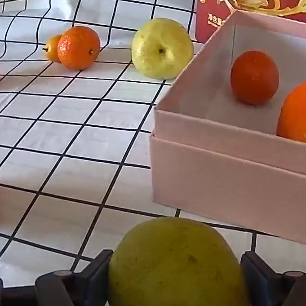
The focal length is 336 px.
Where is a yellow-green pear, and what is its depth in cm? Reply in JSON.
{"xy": [180, 285], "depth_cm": 9.8}
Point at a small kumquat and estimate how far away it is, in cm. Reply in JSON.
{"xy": [53, 48], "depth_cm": 33.8}
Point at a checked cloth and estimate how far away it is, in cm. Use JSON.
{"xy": [66, 128], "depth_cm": 26.6}
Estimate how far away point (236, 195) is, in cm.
17.9
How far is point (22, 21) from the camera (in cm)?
37.5
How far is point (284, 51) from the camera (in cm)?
29.6
